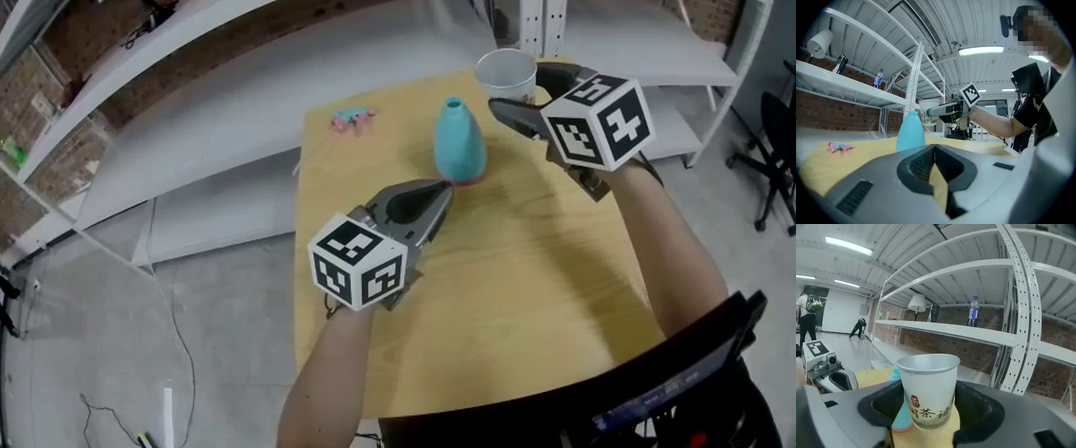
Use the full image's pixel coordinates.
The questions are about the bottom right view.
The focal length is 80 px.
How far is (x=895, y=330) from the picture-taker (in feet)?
6.772

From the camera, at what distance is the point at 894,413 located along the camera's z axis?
58mm

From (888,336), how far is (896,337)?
0.744 meters

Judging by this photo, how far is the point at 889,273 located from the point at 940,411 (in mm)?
3350

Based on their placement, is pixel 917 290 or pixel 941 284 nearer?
pixel 941 284

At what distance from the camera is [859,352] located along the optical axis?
1.866 metres

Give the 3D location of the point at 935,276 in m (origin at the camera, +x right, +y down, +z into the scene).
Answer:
(0.004, -0.461, 0.567)

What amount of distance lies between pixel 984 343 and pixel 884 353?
3.988ft

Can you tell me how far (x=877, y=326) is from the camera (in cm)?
313.3

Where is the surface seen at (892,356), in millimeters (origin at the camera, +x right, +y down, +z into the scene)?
(-515, 238, 886)

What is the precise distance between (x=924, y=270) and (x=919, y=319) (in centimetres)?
85.8

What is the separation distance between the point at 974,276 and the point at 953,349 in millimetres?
858

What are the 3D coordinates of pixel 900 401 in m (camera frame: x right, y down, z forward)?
(-0.039, 0.075, 0.073)

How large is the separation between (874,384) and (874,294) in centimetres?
581.4

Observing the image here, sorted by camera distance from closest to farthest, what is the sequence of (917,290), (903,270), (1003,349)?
(1003,349), (917,290), (903,270)

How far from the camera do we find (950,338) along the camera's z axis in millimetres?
1163

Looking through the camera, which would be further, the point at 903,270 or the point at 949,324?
the point at 903,270

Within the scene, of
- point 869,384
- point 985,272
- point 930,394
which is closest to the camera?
point 930,394

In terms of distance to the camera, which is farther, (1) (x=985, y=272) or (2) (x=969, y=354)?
(2) (x=969, y=354)

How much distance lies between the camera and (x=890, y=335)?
221.9 cm

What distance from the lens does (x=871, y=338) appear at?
3.533 meters

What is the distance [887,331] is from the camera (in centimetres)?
236.1

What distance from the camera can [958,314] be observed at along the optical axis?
1.134 m
